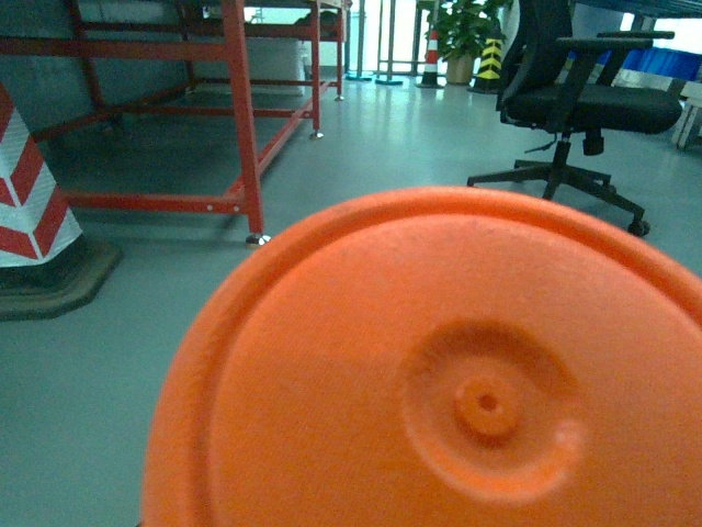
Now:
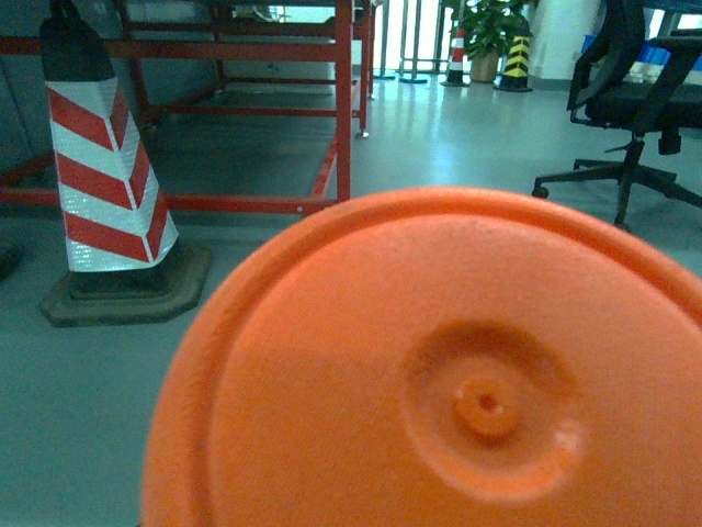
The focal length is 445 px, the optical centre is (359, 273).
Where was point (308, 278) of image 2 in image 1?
moved
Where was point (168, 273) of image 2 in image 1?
[63, 270]
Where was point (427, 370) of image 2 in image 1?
moved
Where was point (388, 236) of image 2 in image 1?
moved
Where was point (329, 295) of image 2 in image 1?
moved
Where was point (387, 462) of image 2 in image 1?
moved
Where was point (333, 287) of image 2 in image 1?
moved
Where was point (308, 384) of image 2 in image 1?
moved
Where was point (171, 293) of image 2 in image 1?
[63, 290]
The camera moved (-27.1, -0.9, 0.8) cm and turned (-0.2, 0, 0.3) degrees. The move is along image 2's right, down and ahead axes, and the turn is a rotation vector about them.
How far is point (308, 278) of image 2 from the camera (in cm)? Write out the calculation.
Match in image 1: it moved, so can't triangulate
Estimated depth: about 8.4 cm
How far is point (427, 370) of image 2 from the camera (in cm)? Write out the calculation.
Match in image 1: it moved, so can't triangulate
Estimated depth: about 7.5 cm
